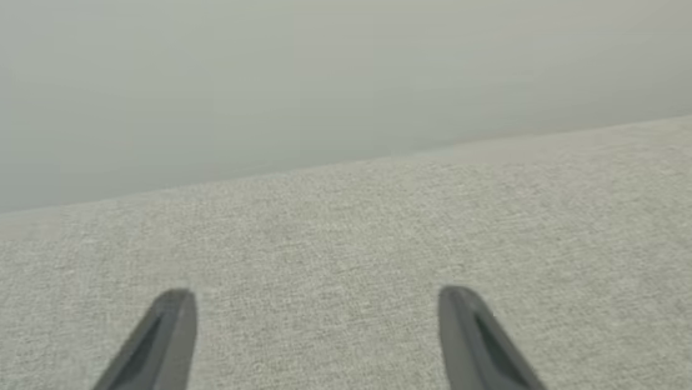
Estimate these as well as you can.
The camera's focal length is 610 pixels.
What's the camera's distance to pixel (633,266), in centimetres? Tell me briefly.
About 24.7 cm from the camera.

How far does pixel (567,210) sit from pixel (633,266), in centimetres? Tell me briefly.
About 4.8 cm, straight-line.

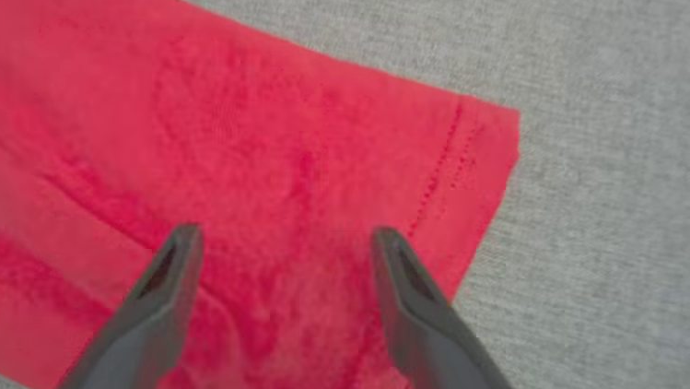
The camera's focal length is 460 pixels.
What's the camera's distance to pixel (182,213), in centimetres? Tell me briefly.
About 12.8 cm from the camera.

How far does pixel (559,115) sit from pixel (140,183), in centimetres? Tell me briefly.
About 12.6 cm, straight-line.

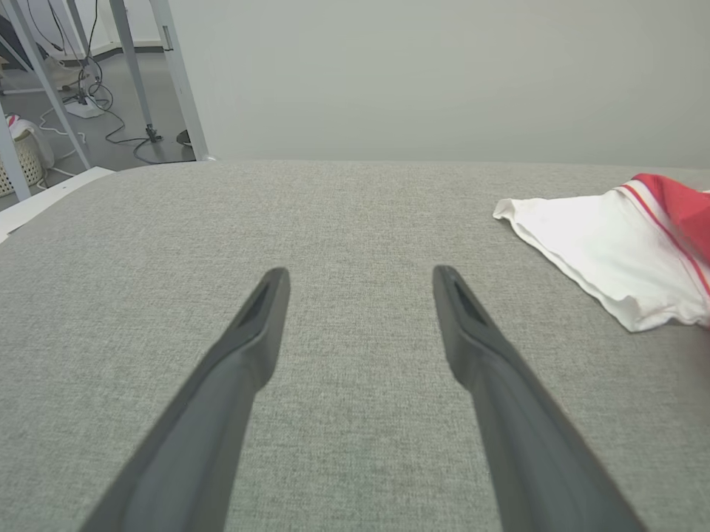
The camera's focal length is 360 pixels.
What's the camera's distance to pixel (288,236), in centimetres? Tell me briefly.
About 24.7 cm from the camera.

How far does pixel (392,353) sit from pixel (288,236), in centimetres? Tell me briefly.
About 11.4 cm, straight-line.

